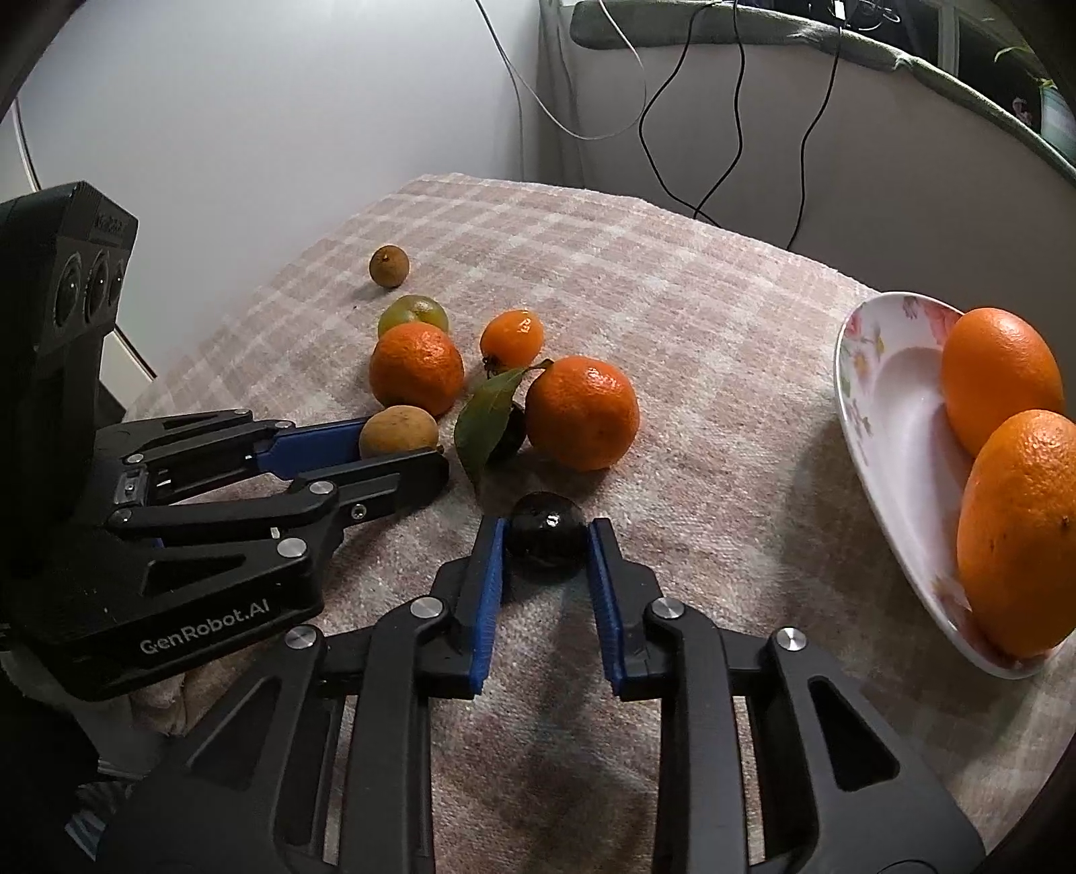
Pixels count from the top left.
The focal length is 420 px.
<question>The white floral plate at pixel (883, 392) should sit in the middle of the final image. Trimming is not allowed, only adding canvas: which side, right or left? Format: JSON</question>
<answer>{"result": "right"}</answer>
<question>Which way should the camera pan to push the white floral plate at pixel (883, 392) out of the frame as quickly as possible: right or left? Format: JSON</question>
<answer>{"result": "left"}</answer>
